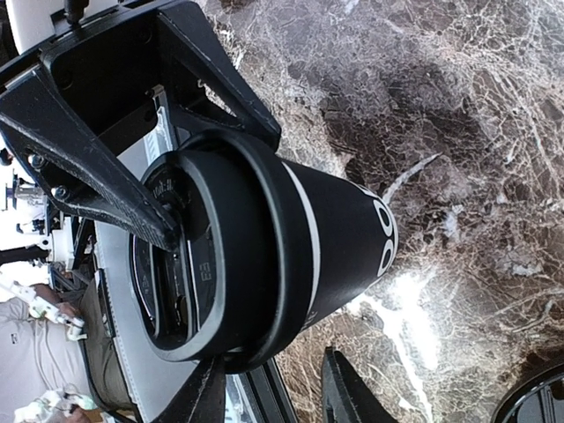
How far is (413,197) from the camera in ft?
0.507

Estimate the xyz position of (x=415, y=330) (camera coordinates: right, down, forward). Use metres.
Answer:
(0.081, 0.068, 0.151)

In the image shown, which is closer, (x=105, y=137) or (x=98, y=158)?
(x=98, y=158)

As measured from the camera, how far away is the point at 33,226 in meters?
2.316

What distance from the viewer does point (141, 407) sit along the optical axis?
1.619ft

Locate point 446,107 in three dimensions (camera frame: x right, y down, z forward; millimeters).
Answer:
(93, -57, 138)

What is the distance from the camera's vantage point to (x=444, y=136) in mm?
141

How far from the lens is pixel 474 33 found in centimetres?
12.1

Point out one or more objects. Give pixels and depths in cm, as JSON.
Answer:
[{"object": "cup", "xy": [344, 239], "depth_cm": 10.0}]

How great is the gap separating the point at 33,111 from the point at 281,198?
8.3cm

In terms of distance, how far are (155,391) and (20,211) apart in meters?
2.904

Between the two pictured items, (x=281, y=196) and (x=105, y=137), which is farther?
(x=105, y=137)

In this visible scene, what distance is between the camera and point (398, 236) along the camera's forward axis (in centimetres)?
16.1

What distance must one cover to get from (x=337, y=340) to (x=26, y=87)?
0.703ft

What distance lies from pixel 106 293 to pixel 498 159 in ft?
2.321

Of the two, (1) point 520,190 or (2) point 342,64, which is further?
(2) point 342,64

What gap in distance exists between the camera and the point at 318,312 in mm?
95

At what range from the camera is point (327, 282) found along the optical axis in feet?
0.294
